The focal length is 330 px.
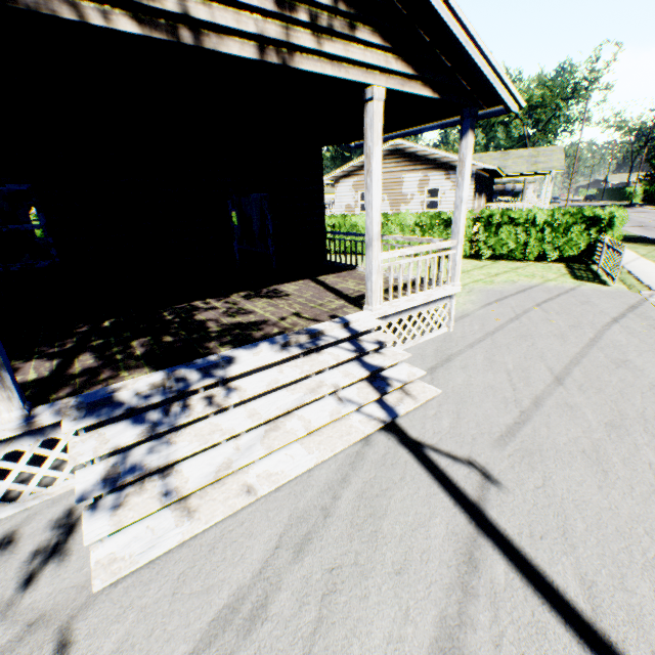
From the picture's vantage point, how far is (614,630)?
7.75ft

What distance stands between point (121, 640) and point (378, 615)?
1.93m

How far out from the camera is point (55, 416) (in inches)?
133

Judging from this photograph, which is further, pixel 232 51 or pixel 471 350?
pixel 471 350

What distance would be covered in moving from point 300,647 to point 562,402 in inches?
184

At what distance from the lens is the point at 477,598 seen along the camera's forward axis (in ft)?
8.51

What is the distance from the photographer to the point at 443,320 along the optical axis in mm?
7750

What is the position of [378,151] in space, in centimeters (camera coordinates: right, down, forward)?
(79, -272, 508)

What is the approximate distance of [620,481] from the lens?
3.56m

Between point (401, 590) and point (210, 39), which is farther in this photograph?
point (210, 39)

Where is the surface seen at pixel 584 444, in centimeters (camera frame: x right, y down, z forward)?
(322, 147, 410)

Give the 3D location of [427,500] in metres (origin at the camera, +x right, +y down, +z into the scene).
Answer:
(1.05, 1.82, 3.44)

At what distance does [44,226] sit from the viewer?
675 centimetres

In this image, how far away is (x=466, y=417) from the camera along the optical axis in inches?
185

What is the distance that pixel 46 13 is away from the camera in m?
2.70

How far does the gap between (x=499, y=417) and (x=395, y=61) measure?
5.40 m

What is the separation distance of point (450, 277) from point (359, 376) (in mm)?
3874

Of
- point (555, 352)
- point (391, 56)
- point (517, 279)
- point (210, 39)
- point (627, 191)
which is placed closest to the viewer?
point (210, 39)

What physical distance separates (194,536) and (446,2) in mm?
7111

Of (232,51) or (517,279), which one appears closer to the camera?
(232,51)

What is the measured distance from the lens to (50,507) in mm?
3582

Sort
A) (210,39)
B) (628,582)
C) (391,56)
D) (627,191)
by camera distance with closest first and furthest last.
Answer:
1. (628,582)
2. (210,39)
3. (391,56)
4. (627,191)

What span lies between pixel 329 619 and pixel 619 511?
2.99 metres
